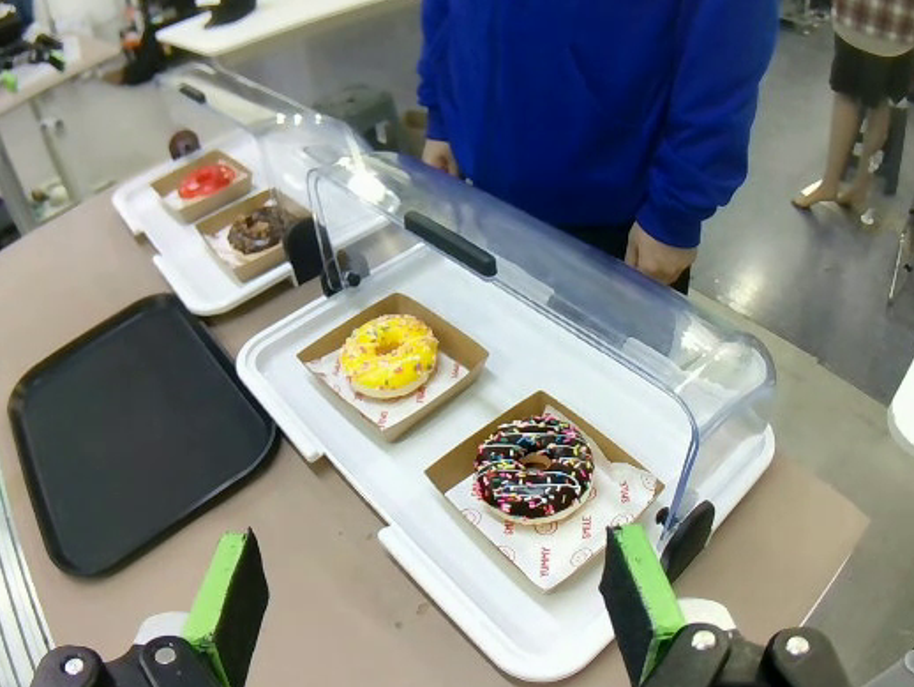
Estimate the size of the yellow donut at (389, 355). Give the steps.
Real size ≈ 9.1 cm
Edges: (341, 356), (434, 356)
Size in pixels = 434 - 341 = 93 px
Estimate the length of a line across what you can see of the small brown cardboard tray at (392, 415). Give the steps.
Real size ≈ 12.4 cm
Edges: (348, 405), (436, 316)
Size in pixels = √((436 - 348)² + (405 - 316)²) = 125 px
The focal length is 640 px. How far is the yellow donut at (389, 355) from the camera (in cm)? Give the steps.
Depth = focal length × real size / size in pixels = 640 × 9.1 / 93 = 62.6 cm
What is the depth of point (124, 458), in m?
0.566
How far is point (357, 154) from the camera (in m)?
0.576
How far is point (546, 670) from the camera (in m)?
0.377
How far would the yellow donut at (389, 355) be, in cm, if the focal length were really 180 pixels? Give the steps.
Depth = focal length × real size / size in pixels = 180 × 9.1 / 93 = 17.6 cm
